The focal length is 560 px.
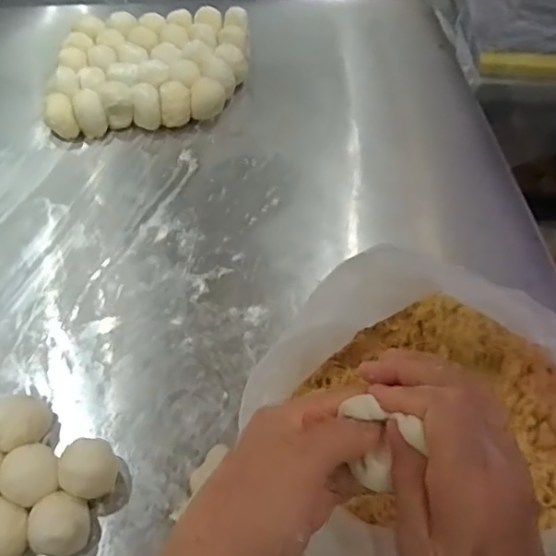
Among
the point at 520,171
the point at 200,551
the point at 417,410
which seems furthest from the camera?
the point at 520,171

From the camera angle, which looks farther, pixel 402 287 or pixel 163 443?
pixel 163 443

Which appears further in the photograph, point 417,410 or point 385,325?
point 385,325

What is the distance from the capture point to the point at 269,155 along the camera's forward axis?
2.080 feet

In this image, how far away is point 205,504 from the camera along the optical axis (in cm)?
25.1

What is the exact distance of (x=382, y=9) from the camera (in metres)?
0.783

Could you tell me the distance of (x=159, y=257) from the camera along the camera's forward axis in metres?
0.548

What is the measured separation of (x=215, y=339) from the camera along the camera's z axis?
0.505 metres

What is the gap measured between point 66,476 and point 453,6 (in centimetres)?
85.2

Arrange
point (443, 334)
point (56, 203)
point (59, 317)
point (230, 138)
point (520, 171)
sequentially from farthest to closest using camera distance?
1. point (520, 171)
2. point (230, 138)
3. point (56, 203)
4. point (59, 317)
5. point (443, 334)

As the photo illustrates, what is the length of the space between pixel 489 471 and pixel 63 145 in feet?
1.807

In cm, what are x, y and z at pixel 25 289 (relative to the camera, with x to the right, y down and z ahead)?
(-24.1, 1.1, 51.4)

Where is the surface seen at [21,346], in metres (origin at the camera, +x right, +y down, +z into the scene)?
(-0.230, 0.061, 0.485)

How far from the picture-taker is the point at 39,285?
518mm

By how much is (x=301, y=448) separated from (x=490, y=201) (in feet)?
1.483

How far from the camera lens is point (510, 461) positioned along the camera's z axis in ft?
0.884

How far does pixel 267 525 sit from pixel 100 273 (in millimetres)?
354

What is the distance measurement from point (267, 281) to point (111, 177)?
0.217m

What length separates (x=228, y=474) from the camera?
261 mm

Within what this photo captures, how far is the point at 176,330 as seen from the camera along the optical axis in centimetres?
50.6

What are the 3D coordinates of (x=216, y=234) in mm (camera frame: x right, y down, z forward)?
(-64, -45, 567)

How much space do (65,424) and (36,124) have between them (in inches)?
14.70
